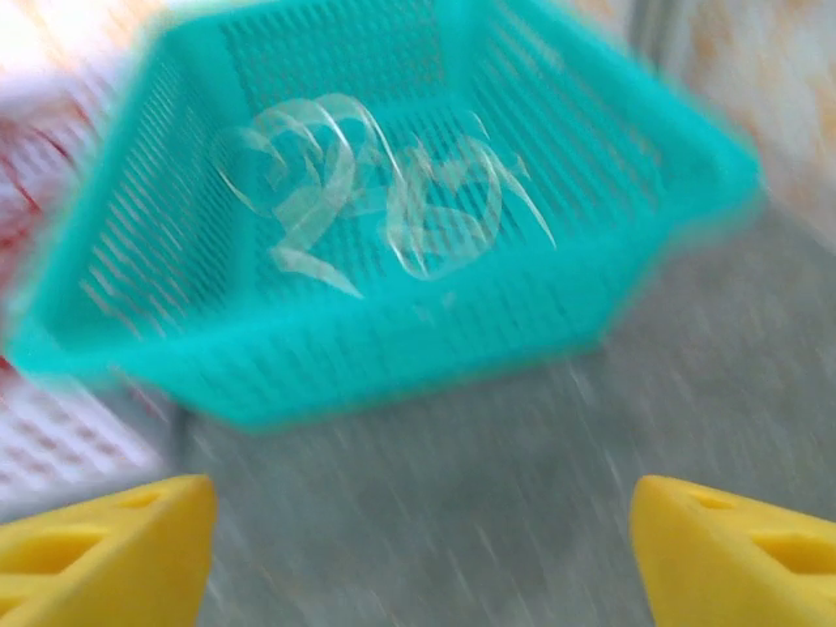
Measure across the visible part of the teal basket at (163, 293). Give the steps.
Real size ~ 24.7 cm
Edge pixels: (72, 214), (738, 214)
Apparent size = 738 - 72 = 666 px
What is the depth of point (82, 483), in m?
0.235
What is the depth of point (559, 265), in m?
0.164
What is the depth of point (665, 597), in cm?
8.2
